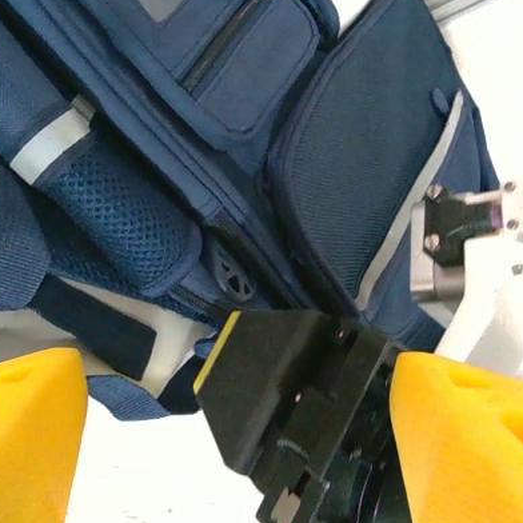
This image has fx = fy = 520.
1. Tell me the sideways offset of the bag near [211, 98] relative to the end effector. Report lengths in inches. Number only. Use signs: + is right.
-0.5
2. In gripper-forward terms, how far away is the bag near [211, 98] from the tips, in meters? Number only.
0.150
